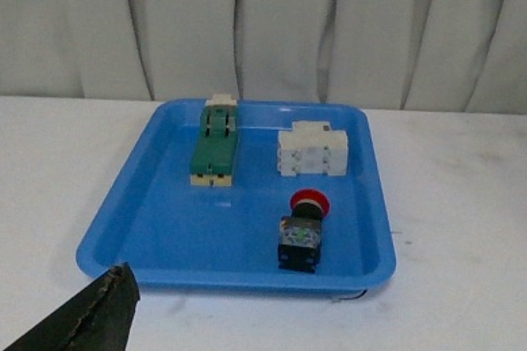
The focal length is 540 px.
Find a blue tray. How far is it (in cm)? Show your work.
Position in the image: (181, 234)
Endpoints: (109, 190), (382, 201)
Size in the image = √((382 - 109)² + (201 - 190)²) = 273 px
Physical size ≈ 26.2 cm
Distance = focal length · physical size / size in the image = 540 · 26.2 / 273 = 51.8 cm
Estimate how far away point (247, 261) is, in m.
0.484
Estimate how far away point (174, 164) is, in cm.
62.1
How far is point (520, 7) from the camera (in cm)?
64.9
